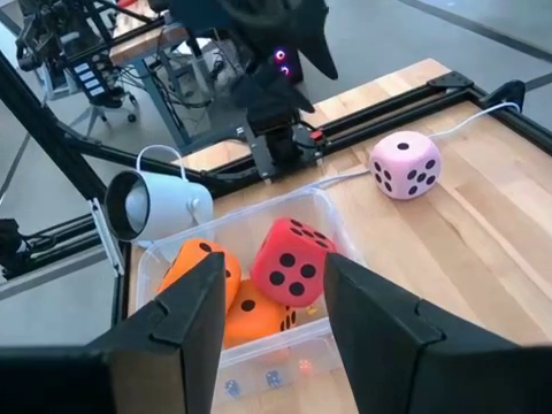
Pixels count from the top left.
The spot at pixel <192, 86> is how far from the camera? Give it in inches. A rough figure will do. around 109 inches
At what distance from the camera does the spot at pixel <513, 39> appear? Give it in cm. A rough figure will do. around 233 centimeters
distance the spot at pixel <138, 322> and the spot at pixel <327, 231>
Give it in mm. around 423 millimeters
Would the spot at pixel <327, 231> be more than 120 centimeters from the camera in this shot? no
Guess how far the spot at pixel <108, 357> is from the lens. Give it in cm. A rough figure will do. around 3 centimeters
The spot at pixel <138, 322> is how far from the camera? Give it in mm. around 64 millimeters
